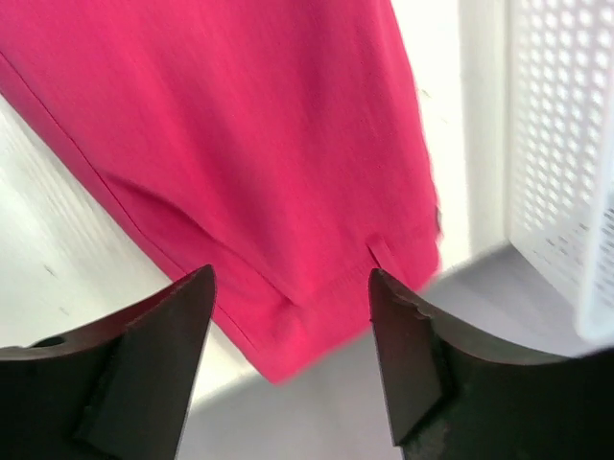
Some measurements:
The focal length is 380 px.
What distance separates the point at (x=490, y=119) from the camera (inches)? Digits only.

12.0

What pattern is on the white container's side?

Its side is covered with rows of small holes.

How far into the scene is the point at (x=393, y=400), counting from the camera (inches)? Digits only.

4.4

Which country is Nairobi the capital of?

Kenya

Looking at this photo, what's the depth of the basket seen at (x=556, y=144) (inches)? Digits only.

9.9

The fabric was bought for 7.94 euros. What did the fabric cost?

The fabric cost 7.94 euros.

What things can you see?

I can see a pinkish-red cloth, part of a white perforated container, a pale surface and two dark gripper fingers.

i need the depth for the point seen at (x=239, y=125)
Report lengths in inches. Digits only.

8.5

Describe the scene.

A bright pinkish-red piece of fabric lies on a pale surface, with its lower end near a grey area. A white container with small holes stands at the right. Two dark gripper fingers reach in from the bottom of the view.

